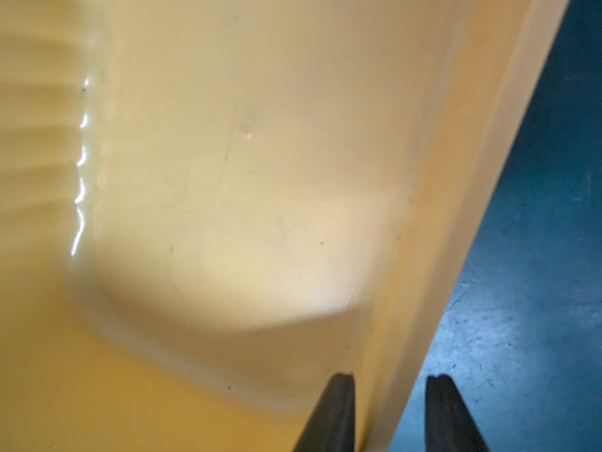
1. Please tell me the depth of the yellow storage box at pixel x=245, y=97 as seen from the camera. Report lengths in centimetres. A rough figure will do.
15cm.
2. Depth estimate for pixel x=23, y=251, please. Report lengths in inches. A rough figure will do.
7in.
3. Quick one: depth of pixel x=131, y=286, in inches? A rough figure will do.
8in.
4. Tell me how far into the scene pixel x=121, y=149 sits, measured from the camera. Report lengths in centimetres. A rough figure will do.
17cm.
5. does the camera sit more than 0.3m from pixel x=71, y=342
No.
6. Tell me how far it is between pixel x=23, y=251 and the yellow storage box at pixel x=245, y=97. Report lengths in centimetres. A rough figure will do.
11cm.
